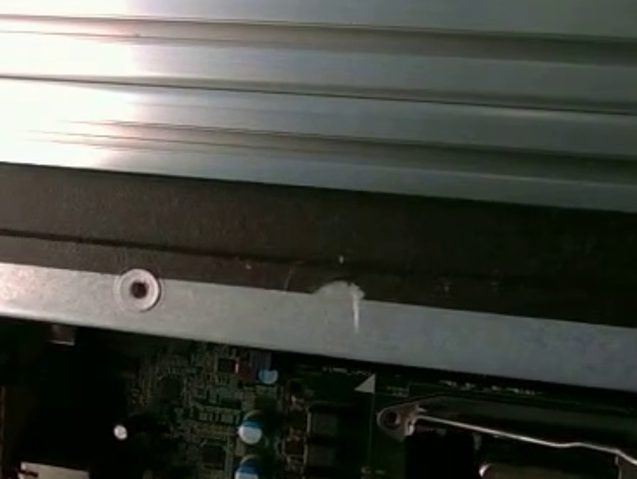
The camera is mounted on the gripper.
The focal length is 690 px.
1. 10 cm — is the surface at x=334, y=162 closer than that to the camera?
No.
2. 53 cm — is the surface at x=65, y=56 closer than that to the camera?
Yes.
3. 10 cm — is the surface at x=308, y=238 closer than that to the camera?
Yes.
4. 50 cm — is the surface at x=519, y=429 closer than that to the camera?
Yes.
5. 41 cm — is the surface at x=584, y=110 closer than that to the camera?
Yes.
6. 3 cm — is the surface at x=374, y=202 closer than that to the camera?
No.
